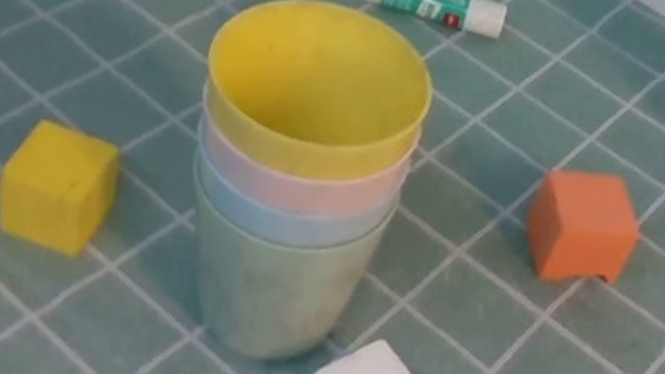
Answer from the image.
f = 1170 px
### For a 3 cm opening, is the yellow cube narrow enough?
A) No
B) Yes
A

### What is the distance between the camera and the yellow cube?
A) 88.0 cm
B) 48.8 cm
B

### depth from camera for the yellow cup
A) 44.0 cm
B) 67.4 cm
A

